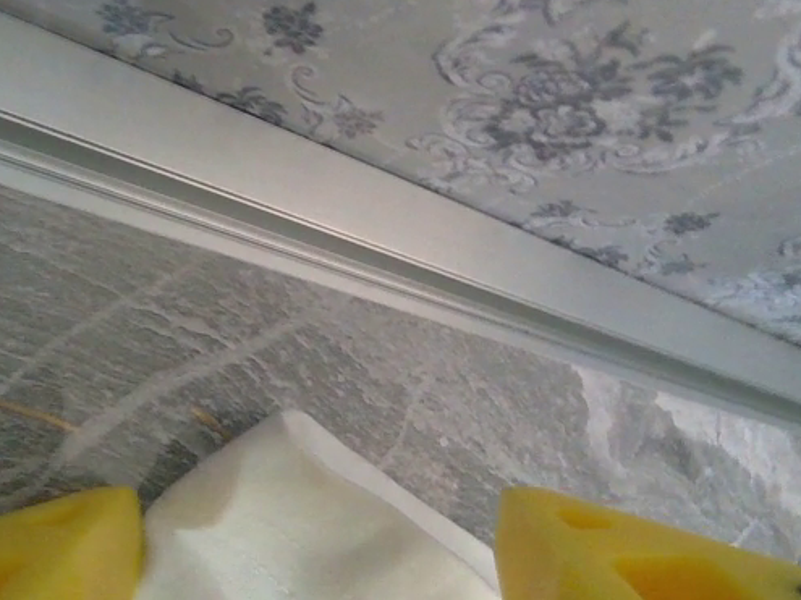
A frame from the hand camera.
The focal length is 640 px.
What is the current distance between the fingertips and the metal rail seen at <267, 202> in m? Tell me briefly.
About 0.075 meters from the metal rail seen at <267, 202>.
